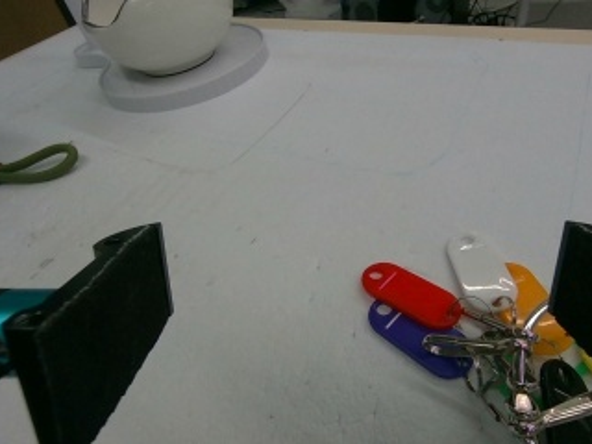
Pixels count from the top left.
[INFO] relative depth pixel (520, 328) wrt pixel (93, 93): -28.0 cm
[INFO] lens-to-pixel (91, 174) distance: 30.7 cm
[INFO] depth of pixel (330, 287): 19.4 cm
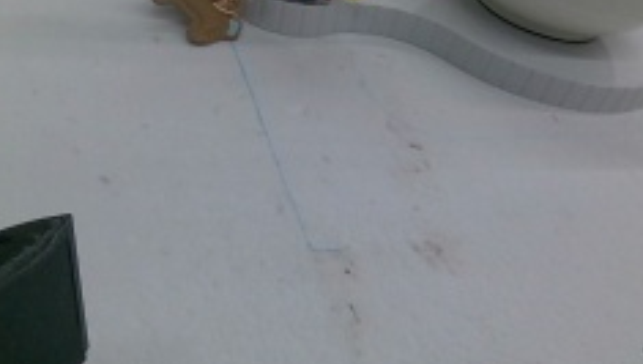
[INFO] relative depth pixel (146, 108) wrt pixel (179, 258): 4.7 cm
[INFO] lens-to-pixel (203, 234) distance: 19.1 cm
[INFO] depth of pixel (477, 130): 26.6 cm
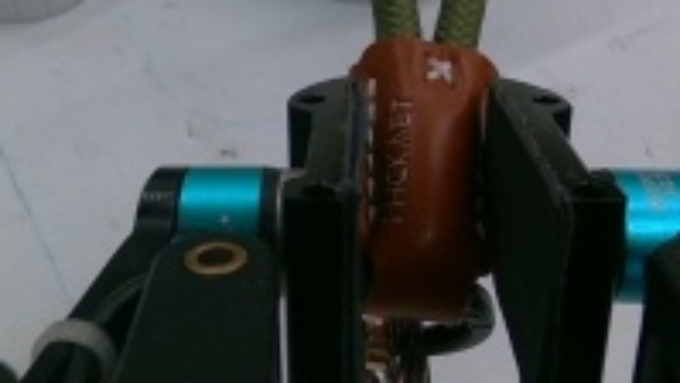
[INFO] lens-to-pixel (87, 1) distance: 26.5 cm
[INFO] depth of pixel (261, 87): 25.4 cm
